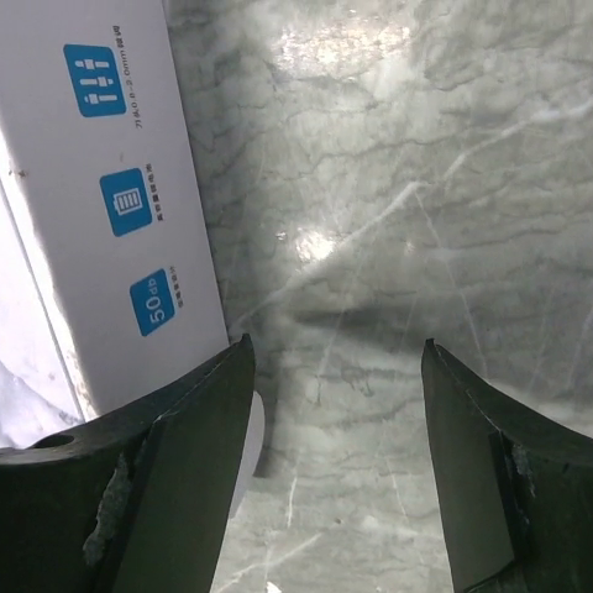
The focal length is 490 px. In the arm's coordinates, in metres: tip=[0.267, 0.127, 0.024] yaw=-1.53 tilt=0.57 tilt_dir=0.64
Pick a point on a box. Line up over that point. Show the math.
Box: at (85, 303)
Spot straight below the gripper: (352, 333)
Gap right in the picture ≈ -0.048 m
Gap up in the picture ≈ 0.028 m
Picture right, in the arm's axes = (cos(yaw), sin(yaw)) = (cos(-1.53), sin(-1.53)) = (0.041, -0.999)
Picture up, in the arm's axes = (-sin(yaw), cos(yaw)) = (0.999, 0.041)
Move = gap right × picture right + gap up × picture up = -0.048 × (0.041, -0.999) + 0.028 × (0.999, 0.041) = (0.026, 0.049) m
Goal = tip + move = (0.267, 0.127) + (0.026, 0.049) = (0.293, 0.176) m
Length of the move = √(0.026² + 0.049²) = 0.055 m
Lined up before the move (within 0.02 m)? 0.055 ≥ 0.02, so no
